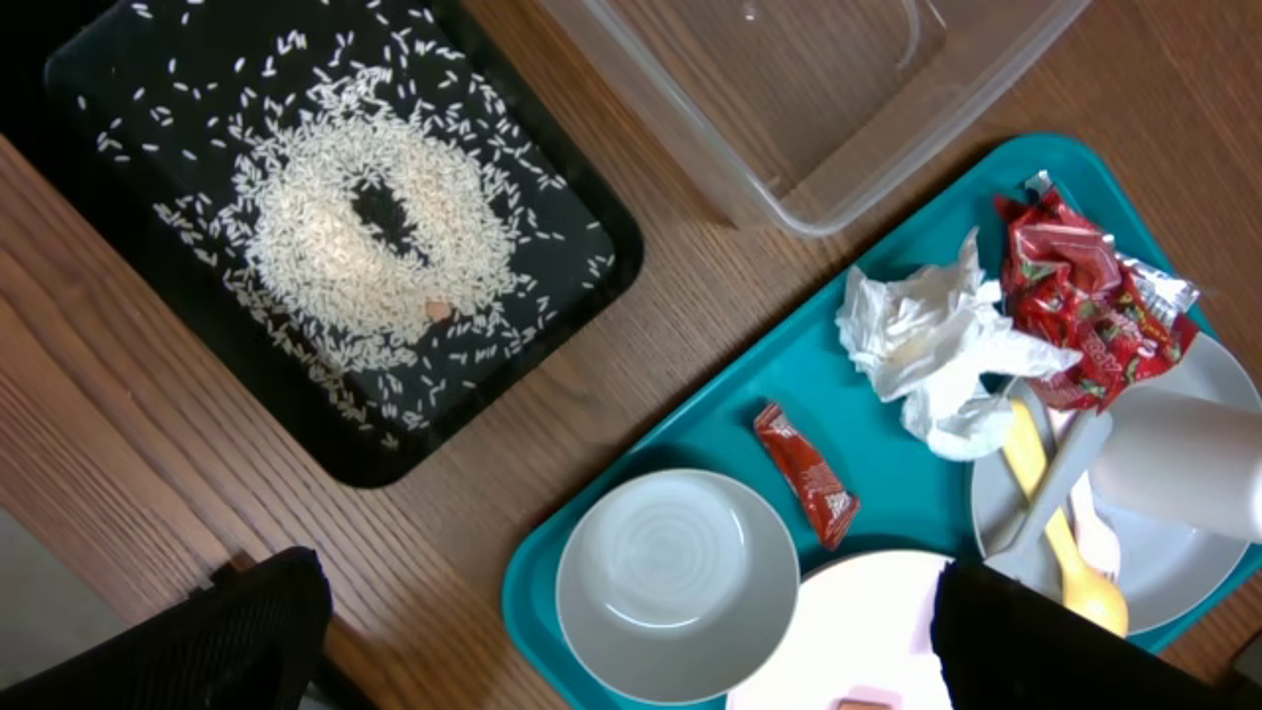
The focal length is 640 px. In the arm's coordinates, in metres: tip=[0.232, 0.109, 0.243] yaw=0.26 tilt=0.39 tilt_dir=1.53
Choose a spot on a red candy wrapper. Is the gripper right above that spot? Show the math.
Red candy wrapper: at (831, 503)
Where the gripper would land: (572, 378)
Error right in the image ≈ 0.140 m
Error up in the image ≈ -0.066 m
Image right, in the arm's axes = (cos(yaw), sin(yaw)) = (cos(0.26), sin(0.26)) = (0.966, 0.257)
Image up, in the arm's axes = (-sin(yaw), cos(yaw)) = (-0.257, 0.966)
Move = error right × image right + error up × image up = 0.140 × (0.966, 0.257) + (-0.066) × (-0.257, 0.966) = (0.152, -0.028) m
Goal = tip + move = (0.232, 0.109) + (0.152, -0.028) = (0.384, 0.081) m
Distance to move = √(0.152² + (-0.028)²) = 0.155 m
Lined up (within 0.02 m)? 0.155 ≥ 0.02, so no
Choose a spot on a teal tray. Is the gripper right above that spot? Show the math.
Teal tray: at (795, 371)
Where the gripper would land: (572, 378)
Error right in the image ≈ 0.123 m
Error up in the image ≈ 0.004 m
Image right, in the arm's axes = (cos(yaw), sin(yaw)) = (cos(0.26), sin(0.26)) = (0.966, 0.257)
Image up, in the arm's axes = (-sin(yaw), cos(yaw)) = (-0.257, 0.966)
Move = error right × image right + error up × image up = 0.123 × (0.966, 0.257) + 0.004 × (-0.257, 0.966) = (0.118, 0.035) m
Goal = tip + move = (0.232, 0.109) + (0.118, 0.035) = (0.350, 0.144) m
Distance to move = √(0.118² + 0.035²) = 0.123 m
Lined up (within 0.02 m)? 0.123 ≥ 0.02, so no
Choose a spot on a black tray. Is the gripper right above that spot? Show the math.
Black tray: at (111, 60)
Where the gripper would land: (572, 378)
Error right in the image ≈ -0.222 m
Error up in the image ≈ 0.154 m
Image right, in the arm's axes = (cos(yaw), sin(yaw)) = (cos(0.26), sin(0.26)) = (0.966, 0.257)
Image up, in the arm's axes = (-sin(yaw), cos(yaw)) = (-0.257, 0.966)
Move = error right × image right + error up × image up = -0.222 × (0.966, 0.257) + 0.154 × (-0.257, 0.966) = (-0.254, 0.092) m
Goal = tip + move = (0.232, 0.109) + (-0.254, 0.092) = (-0.022, 0.201) m
Distance to move = √((-0.254)² + 0.092²) = 0.270 m
Lined up (within 0.02 m)? 0.270 ≥ 0.02, so no
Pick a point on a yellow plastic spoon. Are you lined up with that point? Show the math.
Yellow plastic spoon: at (1093, 594)
Where the gripper would land: (572, 378)
Error right in the image ≈ 0.294 m
Error up in the image ≈ -0.121 m
Image right, in the arm's axes = (cos(yaw), sin(yaw)) = (cos(0.26), sin(0.26)) = (0.966, 0.257)
Image up, in the arm's axes = (-sin(yaw), cos(yaw)) = (-0.257, 0.966)
Move = error right × image right + error up × image up = 0.294 × (0.966, 0.257) + (-0.121) × (-0.257, 0.966) = (0.315, -0.041) m
Goal = tip + move = (0.232, 0.109) + (0.315, -0.041) = (0.547, 0.068) m
Distance to move = √(0.315² + (-0.041)²) = 0.318 m
Lined up (within 0.02 m)? 0.318 ≥ 0.02, so no
